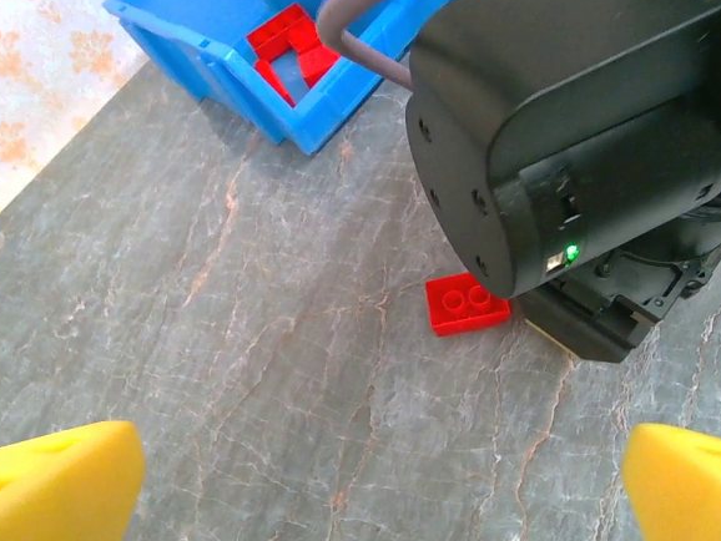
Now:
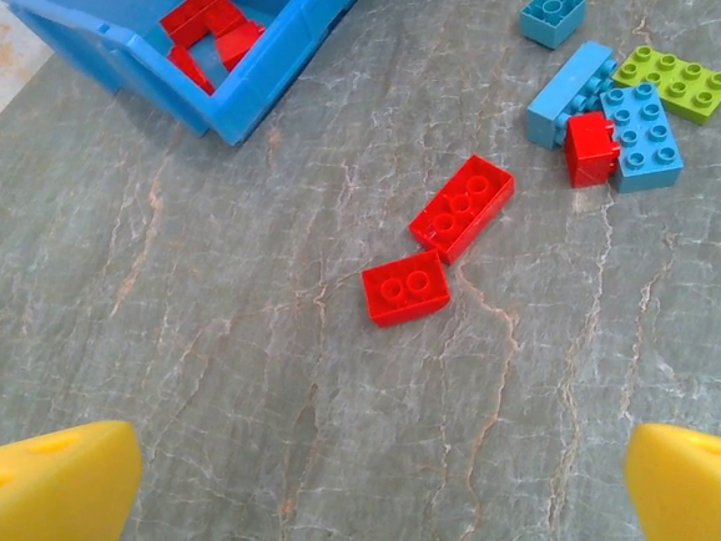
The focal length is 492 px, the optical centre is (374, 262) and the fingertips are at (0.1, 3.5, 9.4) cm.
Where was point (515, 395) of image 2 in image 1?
[569, 414]
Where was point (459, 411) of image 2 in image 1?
[512, 424]
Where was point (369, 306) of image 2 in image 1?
[431, 315]
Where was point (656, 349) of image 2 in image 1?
[717, 381]
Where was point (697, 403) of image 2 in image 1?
out of view
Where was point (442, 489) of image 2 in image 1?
[490, 497]
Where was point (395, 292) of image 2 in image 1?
[456, 304]
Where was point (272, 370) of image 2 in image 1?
[332, 369]
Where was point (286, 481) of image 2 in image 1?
[339, 475]
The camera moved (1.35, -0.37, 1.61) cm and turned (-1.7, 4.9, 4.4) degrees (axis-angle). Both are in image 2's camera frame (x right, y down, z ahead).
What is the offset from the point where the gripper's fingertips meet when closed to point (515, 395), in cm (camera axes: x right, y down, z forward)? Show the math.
Same point in image 1: (569, 414)
Lens distortion: small
With the camera's turn undone = (569, 414) rotated by (1.7, -4.9, -4.4) degrees = (530, 381)
Parallax in x = 530 - 515 = 15 px
Pixels from centre = 530 - 374 = 156 px
Depth = (focal length * move right - pixels from centre * move ahead) / parallax = (492 * 1.35 - 156 * 1.61) / 15 = (664.2 - 251.16) / 15 = 413.04 / 15 = 27.5 cm
Right of the camera = (x - centre x) * depth / focal length = (515 - 374) * 27.5 / 492 = 7.9 cm
Down from the camera = (y - centre y) * depth / focal length = (395 - 262) * 27.5 / 492 = 7.4 cm
Offset = (right, down, depth) - fingertips = (7.9, 7.4, 27.5) - (0.1, 3.5, 9.4) = (7.8, 3.9, 18.1) cm
Between the fingers? no
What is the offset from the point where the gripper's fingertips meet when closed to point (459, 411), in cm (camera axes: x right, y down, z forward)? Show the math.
Same point in image 1: (512, 424)
Lens distortion: small
With the camera's turn undone = (512, 424) rotated by (1.7, -4.9, -4.4) degrees = (478, 396)
Parallax in x = 478 - 459 = 19 px
Pixels from centre = 478 - 374 = 104 px
Depth = (focal length * move right - pixels from centre * move ahead) / parallax = (492 * 1.35 - 104 * 1.61) / 19 = (664.2 - 167.44) / 19 = 496.76 / 19 = 26.1 cm
Right of the camera = (x - centre x) * depth / focal length = (459 - 374) * 26.1 / 492 = 4.5 cm
Down from the camera = (y - centre y) * depth / focal length = (411 - 262) * 26.1 / 492 = 7.9 cm
Offset = (right, down, depth) - fingertips = (4.5, 7.9, 26.1) - (0.1, 3.5, 9.4) = (4.4, 4.4, 16.7) cm
Between the fingers? no
